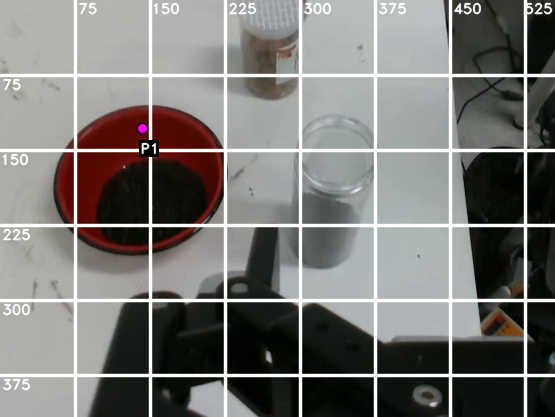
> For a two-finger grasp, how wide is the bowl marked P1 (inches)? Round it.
6 inches
